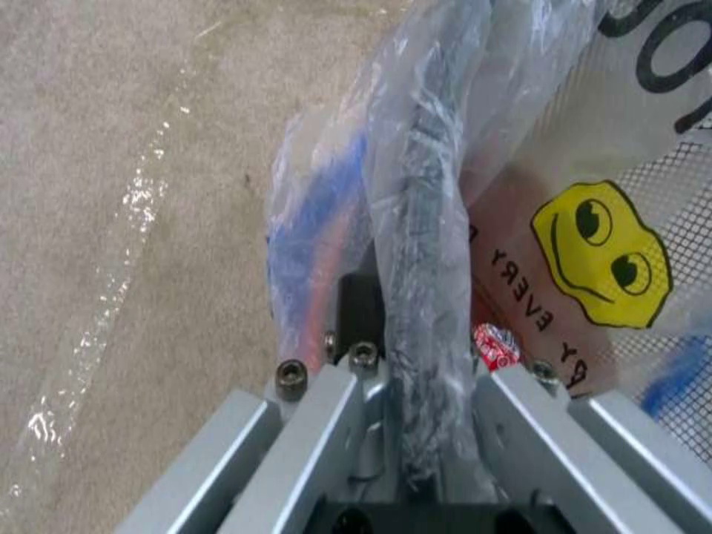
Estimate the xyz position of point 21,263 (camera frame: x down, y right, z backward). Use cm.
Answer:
(-0.2, -35.1, -37.9)

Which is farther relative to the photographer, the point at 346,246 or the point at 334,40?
the point at 334,40

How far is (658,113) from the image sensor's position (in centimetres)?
14.8

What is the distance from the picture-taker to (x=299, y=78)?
53.2 centimetres

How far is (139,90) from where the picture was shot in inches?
18.56

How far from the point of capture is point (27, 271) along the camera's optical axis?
0.38 metres

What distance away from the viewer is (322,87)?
21.09 inches

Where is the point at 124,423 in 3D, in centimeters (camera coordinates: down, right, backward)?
(11.5, -22.7, -35.4)

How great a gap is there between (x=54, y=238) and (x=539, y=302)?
0.47 metres

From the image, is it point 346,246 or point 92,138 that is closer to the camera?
point 346,246

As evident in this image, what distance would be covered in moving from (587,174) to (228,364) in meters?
0.35

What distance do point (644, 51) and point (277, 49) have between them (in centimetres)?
49.5

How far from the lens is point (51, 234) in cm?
39.4

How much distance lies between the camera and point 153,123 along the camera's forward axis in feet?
1.51

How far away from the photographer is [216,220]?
0.44 m

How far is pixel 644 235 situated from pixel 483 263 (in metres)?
0.09

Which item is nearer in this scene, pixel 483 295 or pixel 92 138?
pixel 483 295
